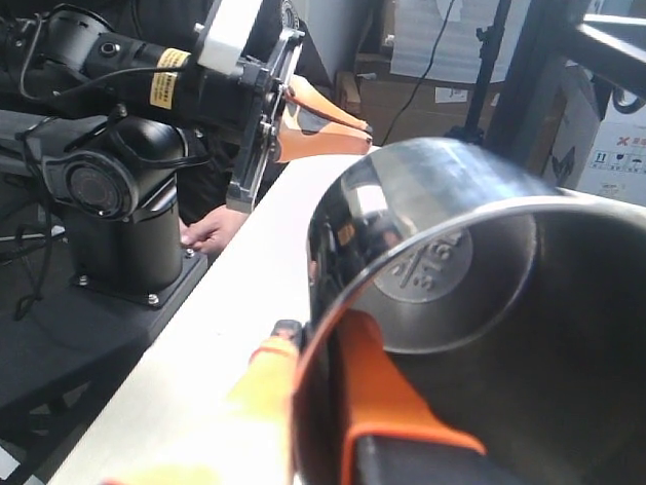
(1) Determine whether the surface at 363,85 or the mug at pixel 489,305 is closer to the camera.
Solution: The mug at pixel 489,305.
(2) Estimate depth: the surface at 169,30.
Solution: 73.5 cm.
(3) Compare the surface at 485,433 with the surface at 196,238: which one is closer to the camera?
Solution: The surface at 485,433.
(4) At what distance from the camera does the surface at 214,226 appear?
Solution: 63.1 cm.
